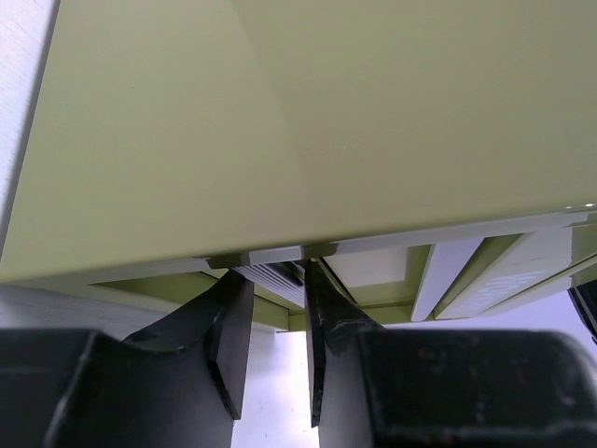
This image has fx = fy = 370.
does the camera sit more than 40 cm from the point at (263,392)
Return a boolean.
False
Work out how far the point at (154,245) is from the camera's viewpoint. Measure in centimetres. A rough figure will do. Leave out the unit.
9
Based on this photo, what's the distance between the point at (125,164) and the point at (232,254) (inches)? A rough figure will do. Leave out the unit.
2
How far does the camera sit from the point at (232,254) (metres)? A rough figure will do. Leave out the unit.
0.09
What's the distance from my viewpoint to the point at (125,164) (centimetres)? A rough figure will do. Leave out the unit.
11
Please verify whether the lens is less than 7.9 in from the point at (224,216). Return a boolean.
True
